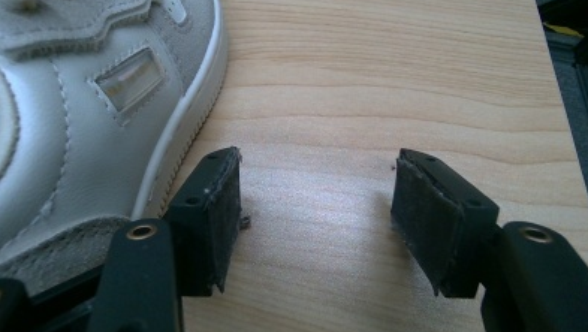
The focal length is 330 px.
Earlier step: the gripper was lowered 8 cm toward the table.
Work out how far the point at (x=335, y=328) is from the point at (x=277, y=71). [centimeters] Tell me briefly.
Around 10.0 cm.
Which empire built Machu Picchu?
The Inca Empire
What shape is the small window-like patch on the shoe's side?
Roughly rectangular
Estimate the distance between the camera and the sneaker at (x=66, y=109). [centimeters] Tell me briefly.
6.3 cm or so.
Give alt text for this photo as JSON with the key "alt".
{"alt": "A white and grey shoe on a light wood-grain surface, with two black gripper fingers in front."}
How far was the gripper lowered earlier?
It was lowered 8 cm.
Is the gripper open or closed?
The gripper is open, with a clear gap between its two fingers.
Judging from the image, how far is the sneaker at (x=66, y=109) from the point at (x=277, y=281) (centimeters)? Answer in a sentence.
The distance is about 7.0 cm.
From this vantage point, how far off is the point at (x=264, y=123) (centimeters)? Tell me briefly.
Around 12.5 cm.
